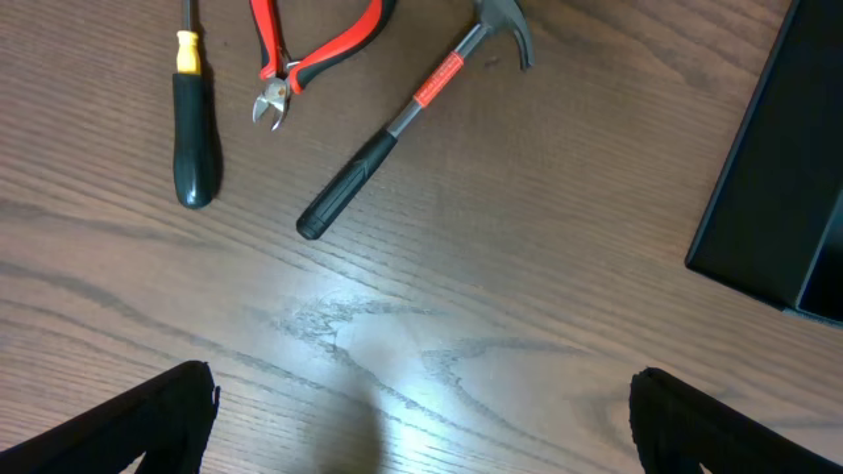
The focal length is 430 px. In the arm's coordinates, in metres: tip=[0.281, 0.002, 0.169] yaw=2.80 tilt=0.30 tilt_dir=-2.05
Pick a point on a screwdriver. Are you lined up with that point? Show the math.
Screwdriver: pixel (194, 163)
Where the gripper would land: (411, 245)
Offset right in the picture ≈ -0.125 m
Offset up in the picture ≈ 0.050 m
Picture right, in the arm's axes = (cos(yaw), sin(yaw)) = (cos(2.80), sin(2.80)) = (-0.942, 0.335)
Picture up, in the arm's axes = (-sin(yaw), cos(yaw)) = (-0.335, -0.942)
Move = offset right × picture right + offset up × picture up = -0.125 × (-0.942, 0.335) + 0.050 × (-0.335, -0.942) = (0.101, -0.089) m
Goal = tip + move = (0.281, 0.002) + (0.101, -0.089) = (0.382, -0.087) m
Length of the move = √(0.101² + (-0.089)²) = 0.135 m
Lined up (within 0.02 m)? 0.135 ≥ 0.02, so no
